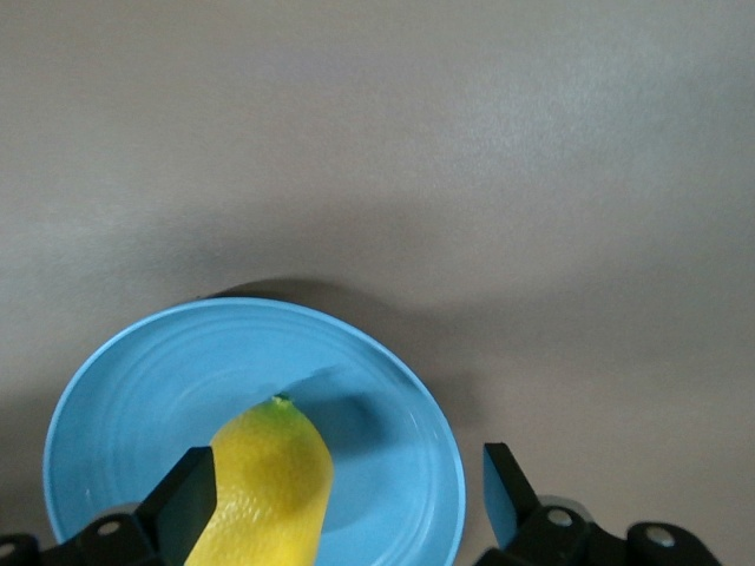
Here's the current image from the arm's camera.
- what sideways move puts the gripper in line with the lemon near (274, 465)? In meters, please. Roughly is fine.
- Left: 0.03 m
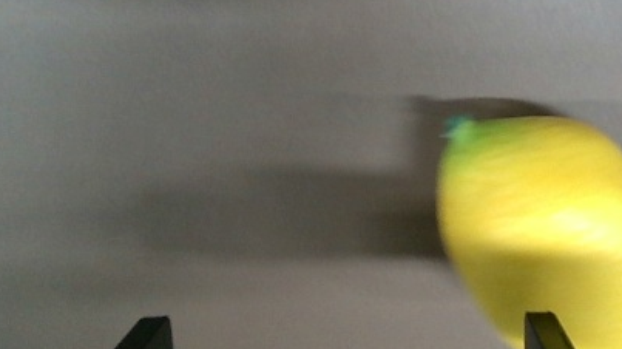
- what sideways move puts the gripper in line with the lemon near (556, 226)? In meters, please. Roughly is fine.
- Right: 0.05 m
